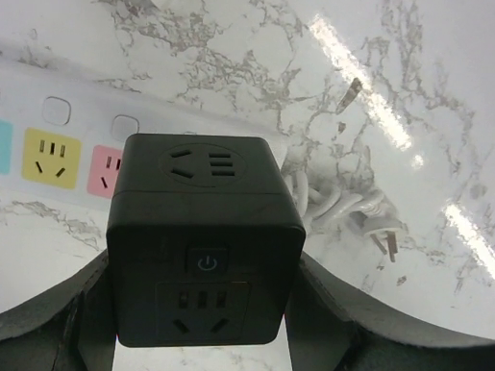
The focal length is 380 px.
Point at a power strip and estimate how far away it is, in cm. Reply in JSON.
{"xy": [3, 136], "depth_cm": 22.9}
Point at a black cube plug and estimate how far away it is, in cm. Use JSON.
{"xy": [205, 241], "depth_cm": 10.6}
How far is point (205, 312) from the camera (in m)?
0.12
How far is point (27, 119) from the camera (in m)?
0.23
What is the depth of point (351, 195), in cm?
26.3
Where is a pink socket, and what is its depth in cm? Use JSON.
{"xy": [102, 171], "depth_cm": 24.1}
